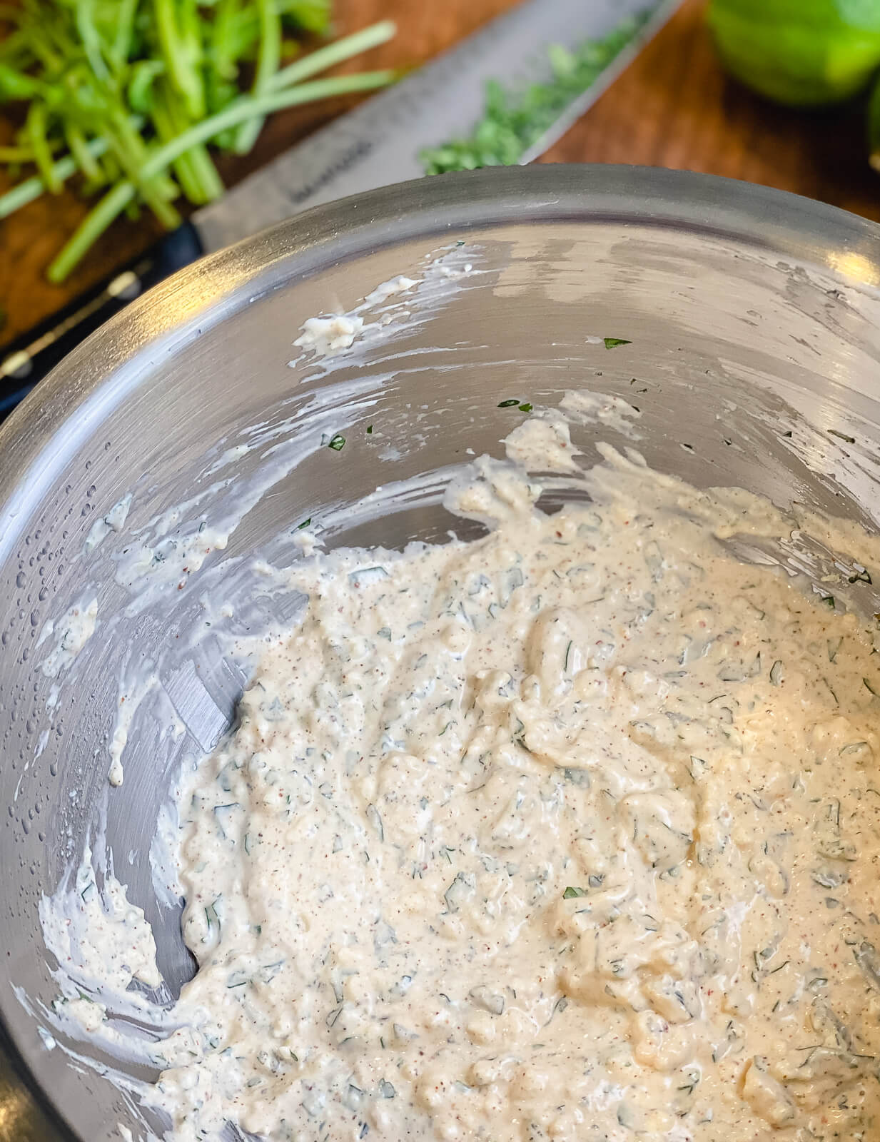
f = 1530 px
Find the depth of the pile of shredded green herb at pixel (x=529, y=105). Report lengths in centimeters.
around 47.6 centimeters
